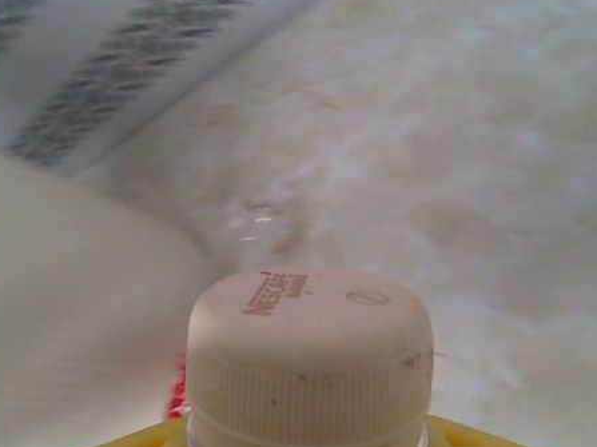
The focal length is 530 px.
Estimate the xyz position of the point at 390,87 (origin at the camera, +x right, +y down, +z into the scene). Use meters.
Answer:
(0.067, -0.098, 0.384)

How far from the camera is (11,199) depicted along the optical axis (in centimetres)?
35.1

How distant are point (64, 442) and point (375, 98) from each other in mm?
344

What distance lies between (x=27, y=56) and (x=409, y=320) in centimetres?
61.2

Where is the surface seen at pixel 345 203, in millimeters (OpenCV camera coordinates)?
(34, -14, 381)

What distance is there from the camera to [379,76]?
15.56 inches

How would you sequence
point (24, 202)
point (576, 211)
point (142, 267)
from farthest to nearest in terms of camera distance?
point (142, 267) → point (24, 202) → point (576, 211)

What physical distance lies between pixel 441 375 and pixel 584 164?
0.134m

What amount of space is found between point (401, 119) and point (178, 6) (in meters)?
0.264

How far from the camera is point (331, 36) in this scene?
451 millimetres

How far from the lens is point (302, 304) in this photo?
0.065 meters

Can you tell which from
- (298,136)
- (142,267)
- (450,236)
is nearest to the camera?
(450,236)

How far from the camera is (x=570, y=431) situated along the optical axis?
23.4 cm

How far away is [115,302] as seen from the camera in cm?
38.1

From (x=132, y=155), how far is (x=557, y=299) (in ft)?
1.780

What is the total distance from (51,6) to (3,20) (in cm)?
5.8

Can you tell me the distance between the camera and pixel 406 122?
363 mm

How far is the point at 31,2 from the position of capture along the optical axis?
499 millimetres

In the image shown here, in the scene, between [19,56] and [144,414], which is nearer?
[144,414]

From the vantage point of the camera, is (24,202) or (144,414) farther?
(144,414)

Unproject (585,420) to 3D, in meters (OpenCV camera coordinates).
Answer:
(0.130, 0.089, 0.231)

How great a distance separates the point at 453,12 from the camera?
364 mm

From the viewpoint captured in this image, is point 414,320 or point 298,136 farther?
point 298,136
